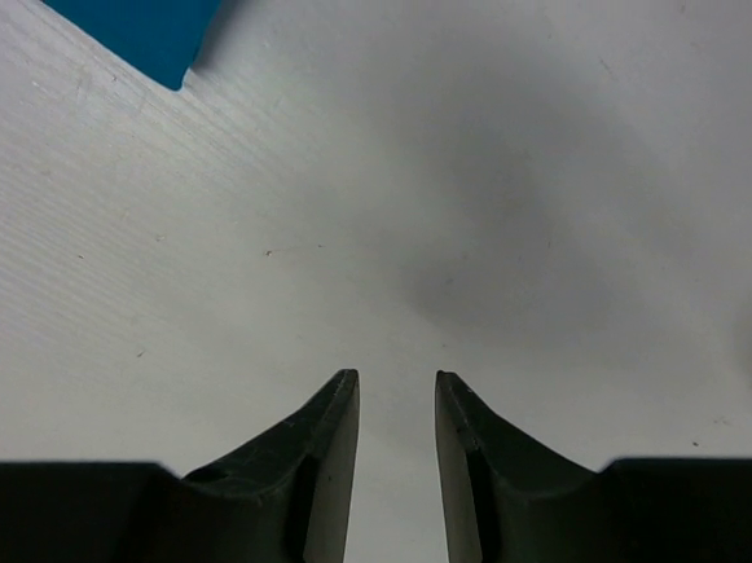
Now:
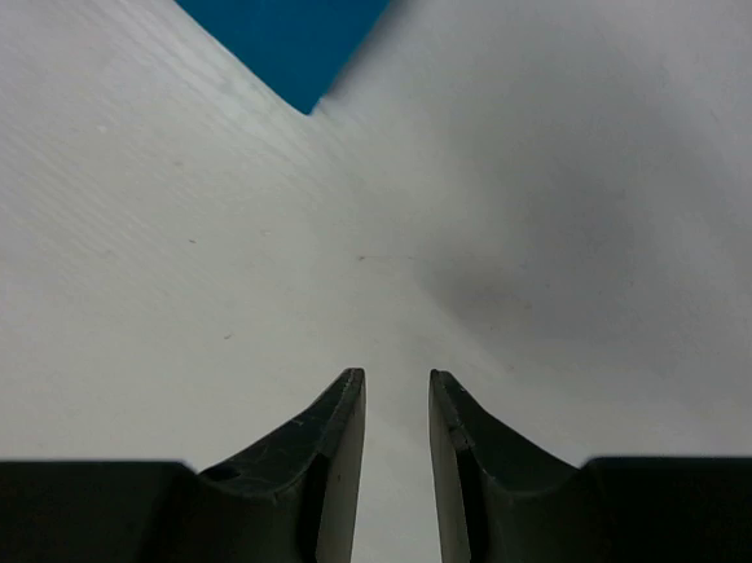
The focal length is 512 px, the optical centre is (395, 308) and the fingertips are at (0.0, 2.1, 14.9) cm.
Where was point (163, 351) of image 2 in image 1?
[72, 380]
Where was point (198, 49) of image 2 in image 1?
[44, 42]
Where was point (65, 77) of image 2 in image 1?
out of view
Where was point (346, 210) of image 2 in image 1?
[243, 203]
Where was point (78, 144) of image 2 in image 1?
out of view
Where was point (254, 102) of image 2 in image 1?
[119, 95]
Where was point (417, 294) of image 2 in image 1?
[340, 287]
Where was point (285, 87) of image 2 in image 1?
[145, 61]
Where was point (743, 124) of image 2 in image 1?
[636, 72]
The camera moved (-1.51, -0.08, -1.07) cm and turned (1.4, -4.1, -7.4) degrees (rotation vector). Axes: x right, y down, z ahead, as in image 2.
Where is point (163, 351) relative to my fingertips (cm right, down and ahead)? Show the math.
Same point in image 1: (72, 380)
Lens distortion: small
With the camera's turn undone = (72, 380) rotated by (-1.4, 4.1, 7.4) degrees = (113, 351)
Disparity in x = 113 - 163 = -50 px
Pixels from centre = 113 - 395 = -282 px
Depth = (focal length * move right - pixels from centre * move ahead) / disparity = (512 * (-1.51) - (-282) * (-1.07)) / (-50) = (-773.12 - 301.74) / (-50) = -1074.86 / (-50) = 21.5 cm
Right of the camera = (x - centre x) * depth / focal length = (163 - 395) * 21.5 / 512 = -9.7 cm
Down from the camera = (y - centre y) * depth / focal length = (351 - 308) * 21.5 / 512 = 1.8 cm
From the fingertips = (right, down, depth) - fingertips = (-9.7, 1.8, 21.5) - (0.0, 2.1, 14.9) = (-9.7, -0.3, 6.6) cm
If I closed now, would that point be between the fingertips? no
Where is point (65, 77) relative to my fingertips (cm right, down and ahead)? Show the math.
Same point in image 1: out of view, so can't triangulate
Depth by eye: about 15.8 cm
Right of the camera: about -10.3 cm
Down from the camera: about -7.3 cm
From the fingertips = (right, down, depth) - fingertips = (-10.3, -7.3, 15.8) - (0.0, 2.1, 14.9) = (-10.3, -9.4, 0.9) cm
If I closed now, would that point be between the fingertips? no
